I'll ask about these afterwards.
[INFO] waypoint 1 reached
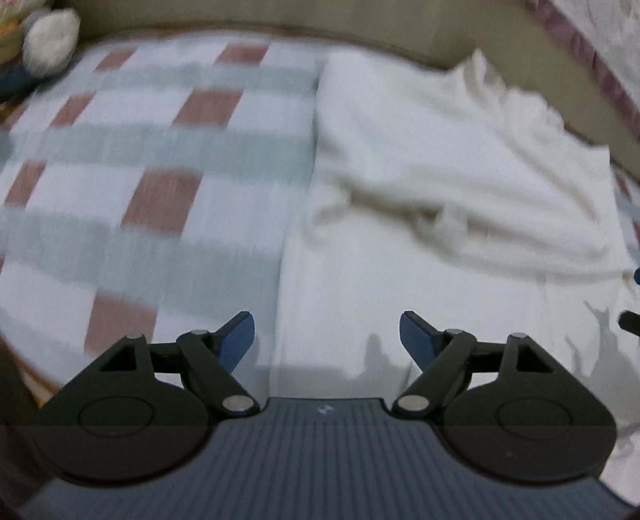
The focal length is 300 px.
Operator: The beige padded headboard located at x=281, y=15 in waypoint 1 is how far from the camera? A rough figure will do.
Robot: Approx. 37 centimetres.
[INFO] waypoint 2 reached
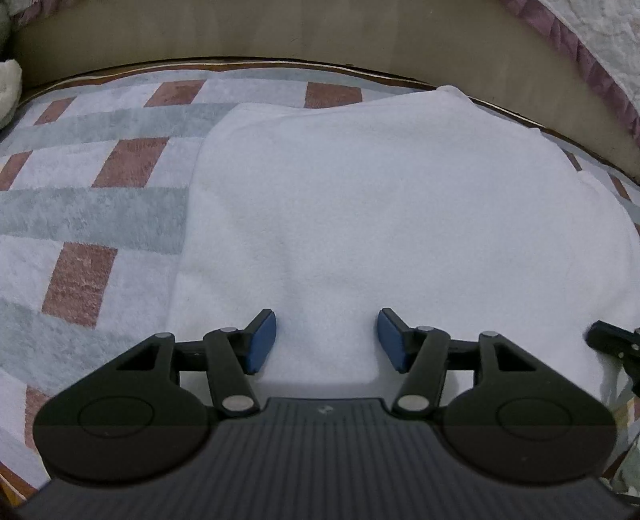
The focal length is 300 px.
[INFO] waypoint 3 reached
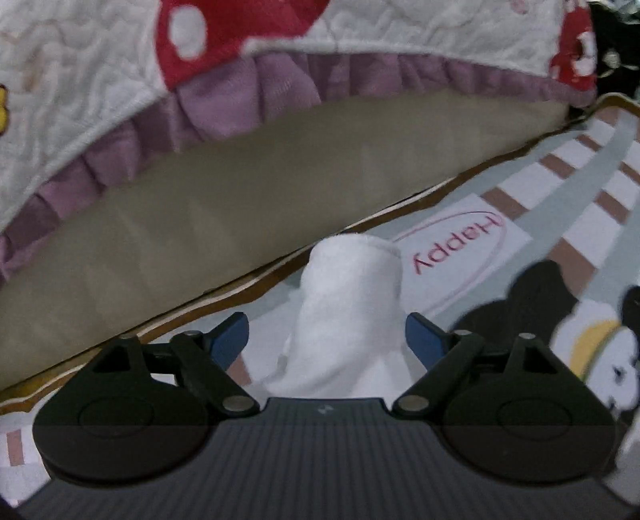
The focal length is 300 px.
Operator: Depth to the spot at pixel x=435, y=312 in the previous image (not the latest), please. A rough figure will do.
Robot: Approx. 17 centimetres.
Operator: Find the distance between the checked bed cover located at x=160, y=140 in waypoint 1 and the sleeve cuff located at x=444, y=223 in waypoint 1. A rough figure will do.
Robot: Approx. 30 centimetres.
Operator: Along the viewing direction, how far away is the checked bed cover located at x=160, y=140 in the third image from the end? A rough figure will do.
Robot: Approx. 28 centimetres.
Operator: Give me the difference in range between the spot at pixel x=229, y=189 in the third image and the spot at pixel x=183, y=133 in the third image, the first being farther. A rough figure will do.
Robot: Approx. 5 centimetres.
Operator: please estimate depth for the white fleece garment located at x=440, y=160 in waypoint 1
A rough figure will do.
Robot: Approx. 24 centimetres.
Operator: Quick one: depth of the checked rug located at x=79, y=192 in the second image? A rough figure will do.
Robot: Approx. 22 centimetres.
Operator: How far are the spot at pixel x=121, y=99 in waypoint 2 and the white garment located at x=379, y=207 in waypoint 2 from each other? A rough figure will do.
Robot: Approx. 38 centimetres.
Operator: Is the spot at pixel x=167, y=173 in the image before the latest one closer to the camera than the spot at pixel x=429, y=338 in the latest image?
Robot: No.
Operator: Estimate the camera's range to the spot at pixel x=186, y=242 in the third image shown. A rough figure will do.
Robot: Approx. 26 centimetres.
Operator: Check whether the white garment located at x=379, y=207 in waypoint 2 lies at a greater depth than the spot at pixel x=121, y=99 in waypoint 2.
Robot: No.
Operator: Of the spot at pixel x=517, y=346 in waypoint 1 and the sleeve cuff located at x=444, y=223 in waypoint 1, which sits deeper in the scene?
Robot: The sleeve cuff located at x=444, y=223 in waypoint 1.
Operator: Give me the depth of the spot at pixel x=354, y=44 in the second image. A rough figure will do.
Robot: Approx. 33 centimetres.
